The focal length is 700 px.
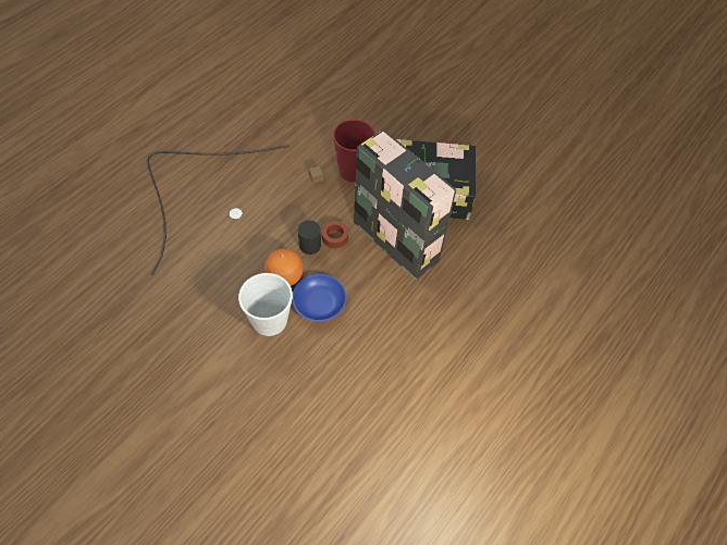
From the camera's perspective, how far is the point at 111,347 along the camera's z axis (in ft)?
3.862

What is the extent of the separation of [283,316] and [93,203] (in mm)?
479

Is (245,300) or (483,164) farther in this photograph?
(483,164)

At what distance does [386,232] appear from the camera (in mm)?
1247

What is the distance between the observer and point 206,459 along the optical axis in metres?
1.084

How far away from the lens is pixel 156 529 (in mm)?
1027

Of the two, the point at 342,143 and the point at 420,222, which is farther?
the point at 342,143

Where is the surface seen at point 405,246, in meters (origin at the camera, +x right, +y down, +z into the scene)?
(0.073, -0.046, 1.224)

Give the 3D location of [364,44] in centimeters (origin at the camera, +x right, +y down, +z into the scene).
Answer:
(0.1, -52.3, 159.5)

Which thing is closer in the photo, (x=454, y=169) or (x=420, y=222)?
(x=420, y=222)

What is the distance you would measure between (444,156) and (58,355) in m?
0.779

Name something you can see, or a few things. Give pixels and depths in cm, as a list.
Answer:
- bowl (319,297): 123.9 cm
- cup (267,302): 122.1 cm

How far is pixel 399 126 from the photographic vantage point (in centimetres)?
146.6

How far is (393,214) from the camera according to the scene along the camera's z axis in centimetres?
119.0

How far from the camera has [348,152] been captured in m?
1.296

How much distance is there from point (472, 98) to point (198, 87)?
595 mm

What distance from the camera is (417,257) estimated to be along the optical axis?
3.979 ft

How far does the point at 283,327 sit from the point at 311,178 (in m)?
0.331
